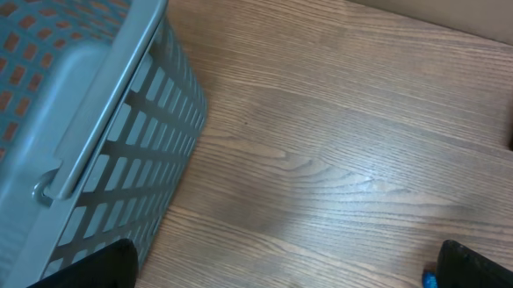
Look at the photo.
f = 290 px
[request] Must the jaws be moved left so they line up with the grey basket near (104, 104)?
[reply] yes
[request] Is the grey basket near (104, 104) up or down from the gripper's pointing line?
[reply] Shift up.
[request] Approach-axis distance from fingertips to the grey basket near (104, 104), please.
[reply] 7.6 centimeters in the pointing direction.
